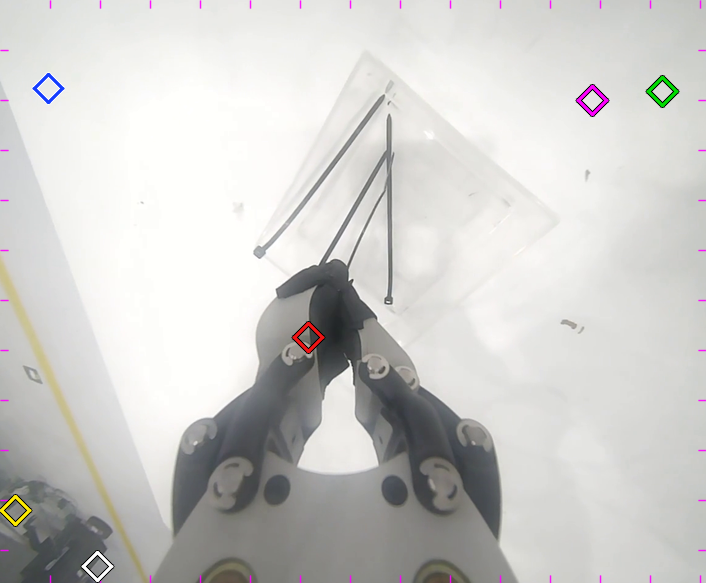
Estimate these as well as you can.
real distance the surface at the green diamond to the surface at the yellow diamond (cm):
477.2
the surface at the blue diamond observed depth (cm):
17.9
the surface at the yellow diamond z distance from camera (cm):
250.2
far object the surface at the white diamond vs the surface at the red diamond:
surface at the white diamond
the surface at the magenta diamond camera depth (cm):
12.3
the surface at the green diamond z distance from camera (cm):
11.7
